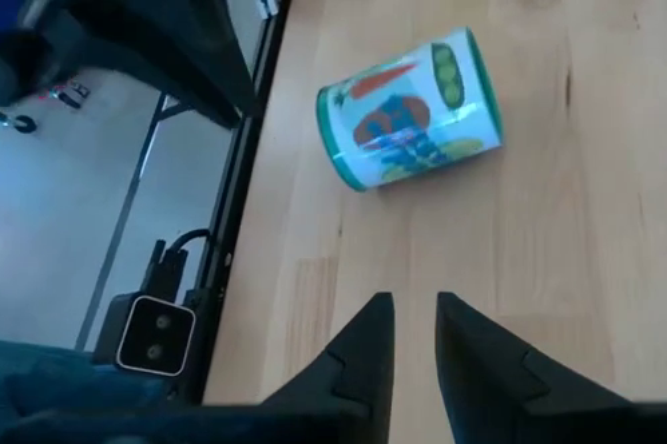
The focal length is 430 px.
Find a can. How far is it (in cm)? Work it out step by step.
Pixel: (405, 115)
Opposite edges: (388, 61), (427, 168)
Size in the image = √((427 - 388)² + (168 - 61)²) = 114 px
True size ≈ 5.6 cm
Distance from the camera = focal length × true size / size in the image = 430 × 5.6 / 114 = 21.1 cm
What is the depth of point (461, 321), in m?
0.09
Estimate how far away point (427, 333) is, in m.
0.22
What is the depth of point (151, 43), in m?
0.20
